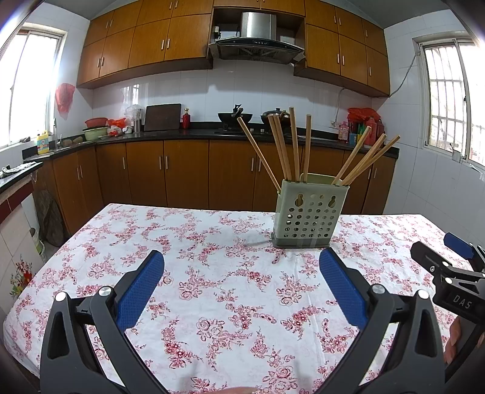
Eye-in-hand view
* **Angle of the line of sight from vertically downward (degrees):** 67°
